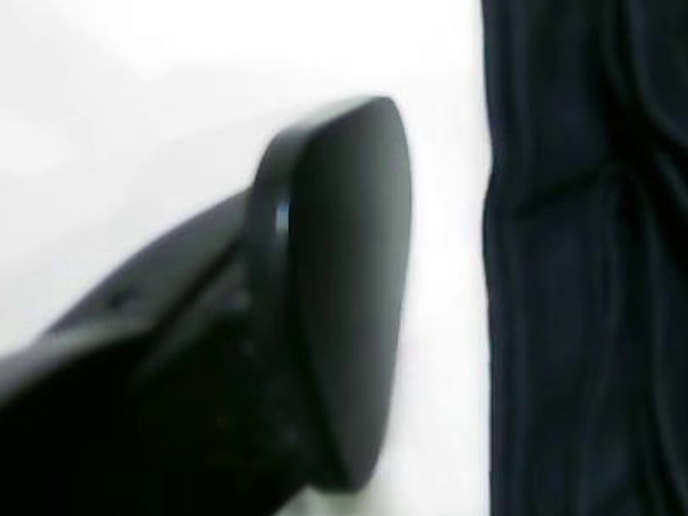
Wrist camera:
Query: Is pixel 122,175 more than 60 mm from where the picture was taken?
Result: yes
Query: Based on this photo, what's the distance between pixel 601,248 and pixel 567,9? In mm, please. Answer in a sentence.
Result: Pixel 601,248 and pixel 567,9 sit about 34 mm from each other.
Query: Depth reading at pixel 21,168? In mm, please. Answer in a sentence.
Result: The distance from the camera to pixel 21,168 is 134 mm.
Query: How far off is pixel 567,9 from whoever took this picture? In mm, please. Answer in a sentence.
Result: The photo places pixel 567,9 at a depth of 122 mm.
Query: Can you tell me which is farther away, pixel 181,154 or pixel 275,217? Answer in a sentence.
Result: Depth comparison of pixel 181,154 and pixel 275,217: the farther is pixel 181,154.
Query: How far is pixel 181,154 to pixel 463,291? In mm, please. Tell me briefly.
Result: Straight-line distance, pixel 181,154 to pixel 463,291: 42 mm.
